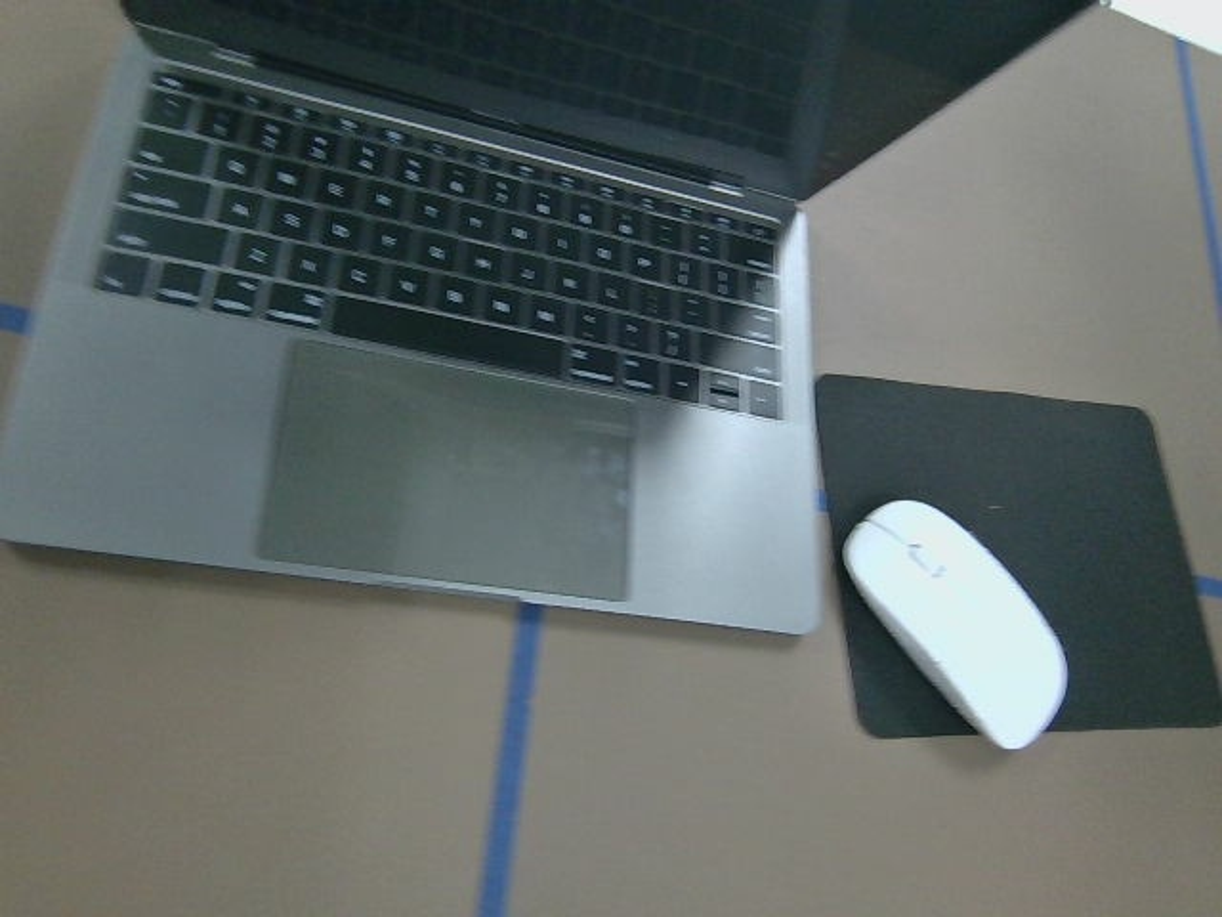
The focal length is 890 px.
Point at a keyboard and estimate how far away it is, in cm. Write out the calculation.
Location: (294, 214)
Endpoints: (123, 178), (777, 324)
Apparent size = sqrt((777 - 123)^2 + (324 - 178)^2) = 670 px
Actual size ≈ 27.5 cm
Distance from the camera = focal length * actual size / apparent size = 890 * 27.5 / 670 = 36.5 cm
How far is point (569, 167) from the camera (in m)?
0.401
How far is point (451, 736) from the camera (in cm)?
31.6
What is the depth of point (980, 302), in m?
0.466
